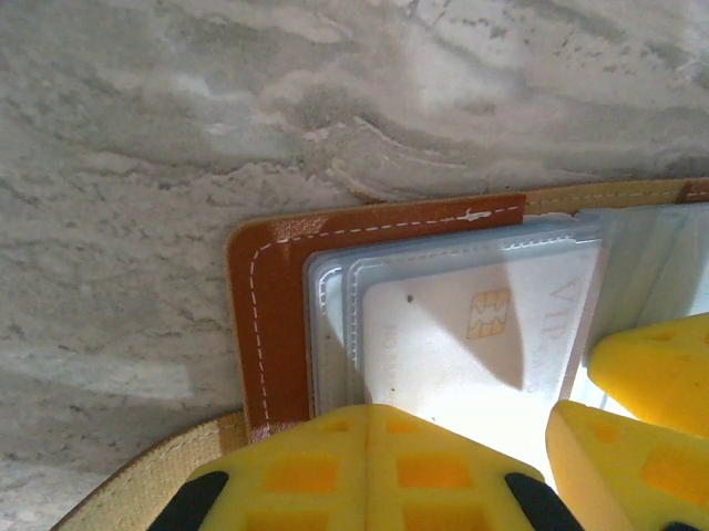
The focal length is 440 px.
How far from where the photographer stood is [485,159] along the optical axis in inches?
3.26

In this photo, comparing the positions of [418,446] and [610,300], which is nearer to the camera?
[418,446]

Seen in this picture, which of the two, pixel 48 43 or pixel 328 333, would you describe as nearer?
pixel 48 43

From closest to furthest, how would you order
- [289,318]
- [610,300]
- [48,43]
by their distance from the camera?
[48,43] → [289,318] → [610,300]

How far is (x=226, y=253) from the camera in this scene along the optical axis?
0.07 meters

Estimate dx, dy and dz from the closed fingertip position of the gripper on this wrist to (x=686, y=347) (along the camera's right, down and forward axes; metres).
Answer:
(0.076, -0.016, 0.009)

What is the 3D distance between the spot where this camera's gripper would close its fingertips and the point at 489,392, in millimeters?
31

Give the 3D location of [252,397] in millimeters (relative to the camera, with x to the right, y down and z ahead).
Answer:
(-20, 25, 82)

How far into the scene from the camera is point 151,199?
2.54 inches

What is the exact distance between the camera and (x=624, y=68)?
8.5 cm

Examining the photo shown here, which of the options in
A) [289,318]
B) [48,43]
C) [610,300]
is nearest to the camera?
[48,43]

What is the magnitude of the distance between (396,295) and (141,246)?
1.71 inches

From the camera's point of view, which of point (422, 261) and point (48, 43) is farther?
point (422, 261)

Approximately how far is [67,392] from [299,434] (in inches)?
1.59

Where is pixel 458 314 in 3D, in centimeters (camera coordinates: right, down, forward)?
(2.0, 1.0, 8.7)

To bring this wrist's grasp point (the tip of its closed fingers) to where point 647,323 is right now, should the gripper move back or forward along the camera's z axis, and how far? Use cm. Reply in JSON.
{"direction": "forward", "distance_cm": 2.4}

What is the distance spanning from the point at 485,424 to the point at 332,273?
6.2 cm

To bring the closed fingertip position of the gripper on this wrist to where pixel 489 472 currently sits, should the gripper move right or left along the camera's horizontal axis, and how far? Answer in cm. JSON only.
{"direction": "right", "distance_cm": 1.7}

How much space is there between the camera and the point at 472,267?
83mm

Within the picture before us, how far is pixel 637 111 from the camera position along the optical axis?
0.299 ft

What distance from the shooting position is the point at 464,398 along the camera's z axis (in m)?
0.10

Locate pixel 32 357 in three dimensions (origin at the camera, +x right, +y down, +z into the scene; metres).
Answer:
(-0.053, 0.015, 0.069)

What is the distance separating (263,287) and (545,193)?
0.194 feet

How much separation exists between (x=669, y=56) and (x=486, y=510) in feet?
0.31

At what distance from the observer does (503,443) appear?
0.373 feet

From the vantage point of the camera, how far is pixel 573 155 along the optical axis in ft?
0.30

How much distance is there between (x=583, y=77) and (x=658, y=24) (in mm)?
18
